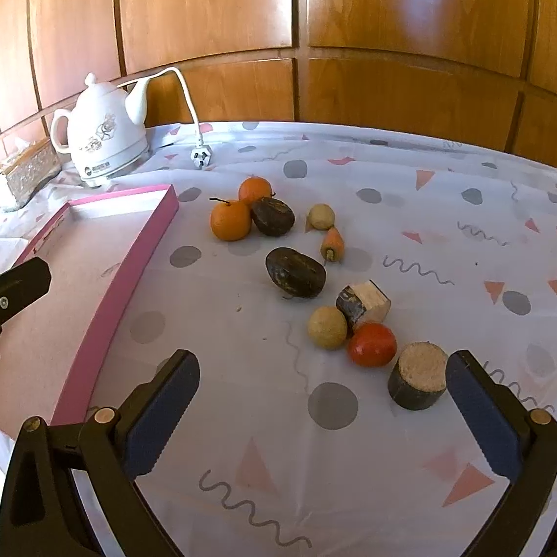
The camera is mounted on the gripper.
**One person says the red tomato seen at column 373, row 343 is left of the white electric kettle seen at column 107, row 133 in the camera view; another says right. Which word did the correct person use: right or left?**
right

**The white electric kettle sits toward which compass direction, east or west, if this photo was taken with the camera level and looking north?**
west

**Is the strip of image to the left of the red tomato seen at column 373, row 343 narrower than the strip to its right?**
no

